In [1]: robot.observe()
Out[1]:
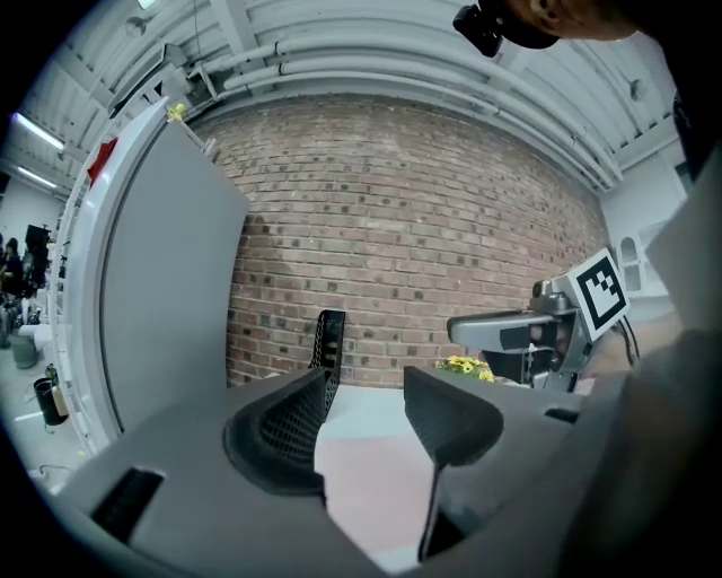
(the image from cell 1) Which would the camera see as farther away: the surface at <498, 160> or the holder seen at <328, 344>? The surface at <498, 160>
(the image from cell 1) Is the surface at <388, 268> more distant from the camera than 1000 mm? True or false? False
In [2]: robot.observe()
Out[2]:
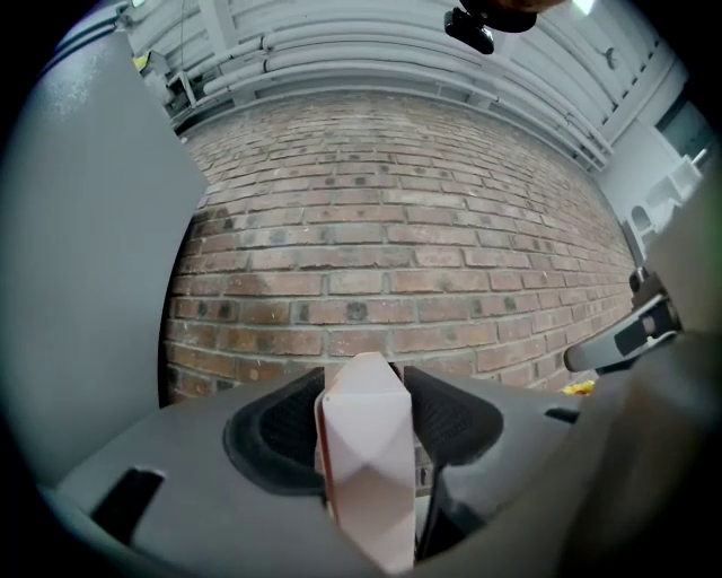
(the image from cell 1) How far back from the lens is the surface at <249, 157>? 735 mm
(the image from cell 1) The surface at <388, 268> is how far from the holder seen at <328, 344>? 399 mm
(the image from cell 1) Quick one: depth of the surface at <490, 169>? 771 mm
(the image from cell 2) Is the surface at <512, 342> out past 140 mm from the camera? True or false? True
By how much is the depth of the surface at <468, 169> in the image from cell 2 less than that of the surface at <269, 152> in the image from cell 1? 273 mm
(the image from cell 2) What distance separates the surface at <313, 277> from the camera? 338 mm
